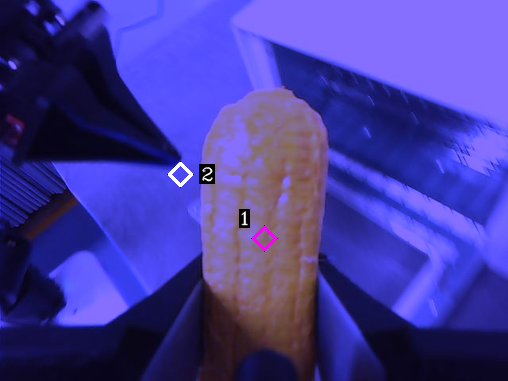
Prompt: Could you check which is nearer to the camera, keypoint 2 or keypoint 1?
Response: keypoint 1

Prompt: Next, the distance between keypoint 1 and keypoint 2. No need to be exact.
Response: about 469 millimetres

